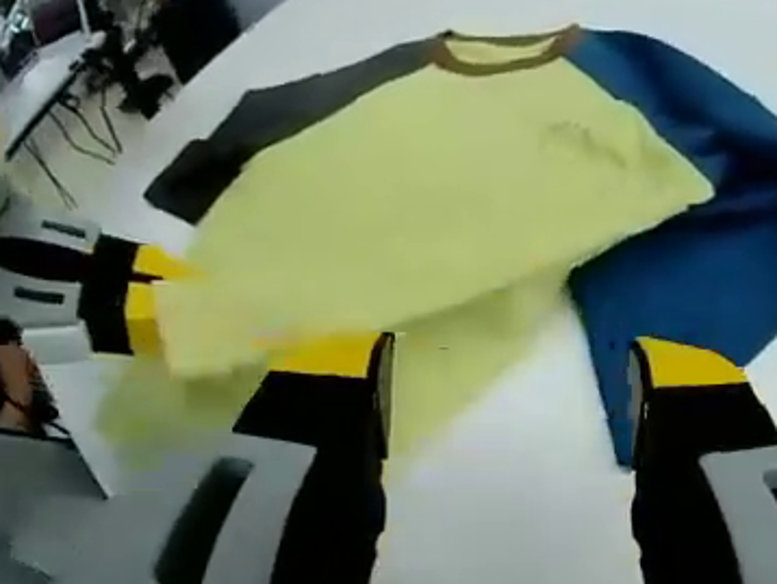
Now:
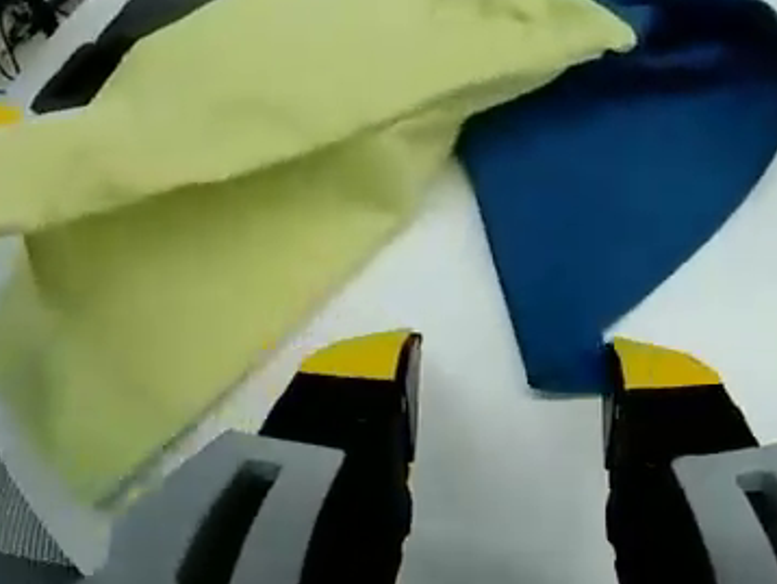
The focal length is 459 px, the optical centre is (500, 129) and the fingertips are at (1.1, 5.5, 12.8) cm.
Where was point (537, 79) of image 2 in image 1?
[634, 230]
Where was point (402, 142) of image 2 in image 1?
[518, 290]
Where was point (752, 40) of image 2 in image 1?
out of view
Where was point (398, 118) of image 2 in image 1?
[515, 278]
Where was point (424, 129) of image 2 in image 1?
[537, 279]
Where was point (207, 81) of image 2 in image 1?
[337, 207]
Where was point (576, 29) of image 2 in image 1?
[665, 182]
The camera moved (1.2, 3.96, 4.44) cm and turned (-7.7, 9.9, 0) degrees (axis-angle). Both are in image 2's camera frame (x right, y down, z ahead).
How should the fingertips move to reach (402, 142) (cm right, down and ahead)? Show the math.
Match in image 1: (518, 290)
Lens distortion: too large to triangulate
Depth ~ 17.5 cm
Right of the camera = (x - centre x) * depth / focal length = (402 - 500) * 17.5 / 459 = -3.7 cm
Down from the camera = (y - centre y) * depth / focal length = (142 - 129) * 17.5 / 459 = 0.5 cm
From the fingertips = (right, down, depth) - fingertips = (-3.7, 0.5, 17.5) - (1.1, 5.5, 12.8) = (-4.8, -5.0, 4.7) cm
Between the fingers? no
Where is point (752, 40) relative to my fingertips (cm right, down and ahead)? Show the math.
Match in image 1: out of view, so can't triangulate
Depth ~ 17.4 cm
Right of the camera ~ 10.8 cm
Down from the camera ~ -3.9 cm
From the fingertips = (right, down, depth) - fingertips = (10.8, -3.9, 17.4) - (1.1, 5.5, 12.8) = (9.7, -9.4, 4.6) cm
Between the fingers? no
